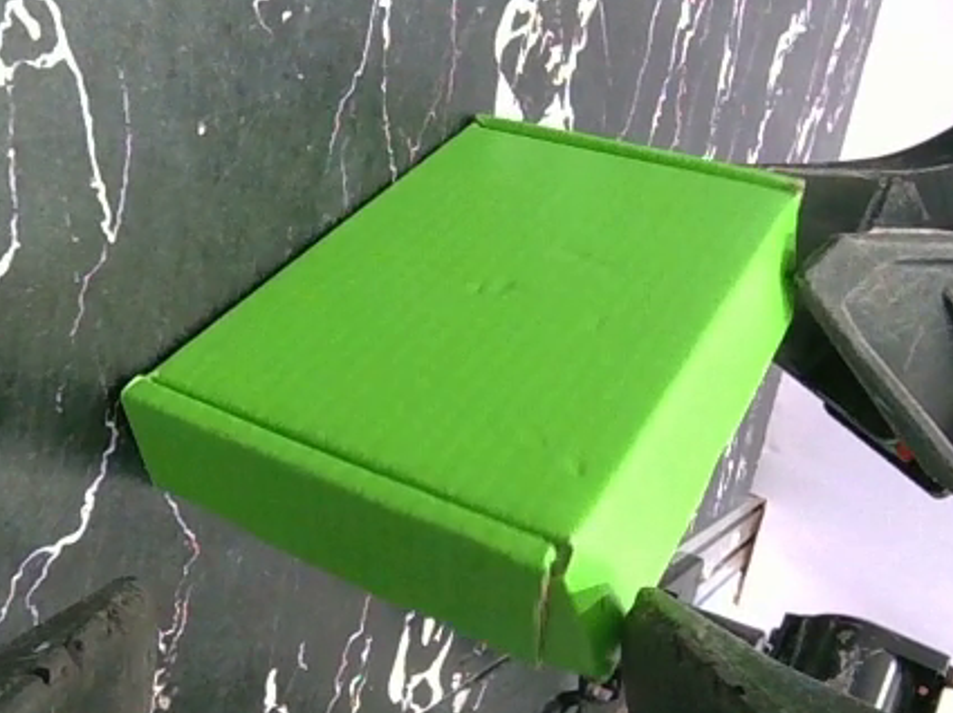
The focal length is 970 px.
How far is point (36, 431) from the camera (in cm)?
15.5
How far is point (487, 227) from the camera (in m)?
0.20
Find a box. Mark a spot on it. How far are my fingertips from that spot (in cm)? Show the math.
Where the fingertips would meet: at (384, 584), depth ≈ 14.9 cm
Box: at (454, 409), depth ≈ 15.7 cm
Forward = object depth − fingertip depth = 15.7 − 14.9 = 0.8 cm
Right of the fingertips ≈ 1.1 cm
Down from the fingertips ≈ -2.7 cm
Total distance = √(forward² + right² + down²) = √(0.8² + 1.1² + (-2.7)²) = 3.0 cm
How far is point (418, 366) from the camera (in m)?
0.17
